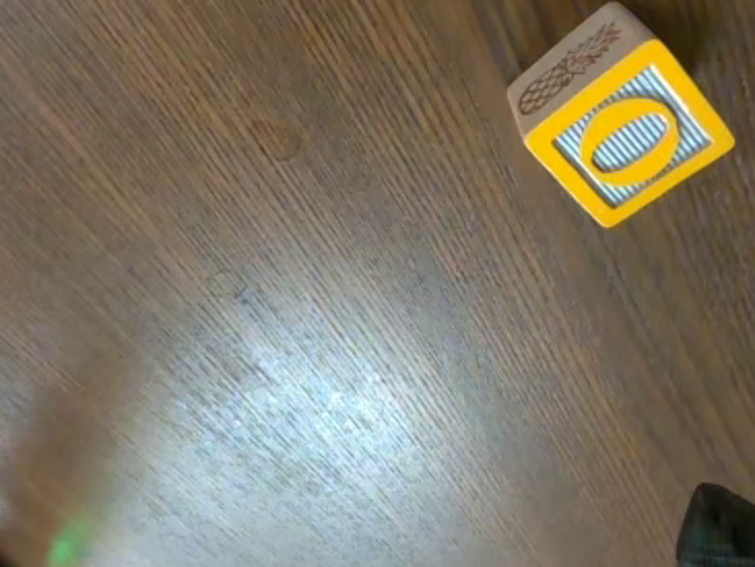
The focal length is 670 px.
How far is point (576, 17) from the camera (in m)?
0.15
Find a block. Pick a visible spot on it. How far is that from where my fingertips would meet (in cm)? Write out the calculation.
Where the fingertips would meet: at (301, 539), depth ~ 9.5 cm
Block: at (621, 126), depth ~ 13.2 cm
Ahead = object depth - fingertip depth = 13.2 - 9.5 = 3.7 cm
Right of the fingertips ~ 6.3 cm
Down from the fingertips ~ -6.9 cm
Straight-line distance = sqrt(ahead**2 + right**2 + down**2) = sqrt(3.7**2 + 6.3**2 + (-6.9)**2) = 10.0 cm
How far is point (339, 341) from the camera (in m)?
0.21
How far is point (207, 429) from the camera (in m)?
0.25
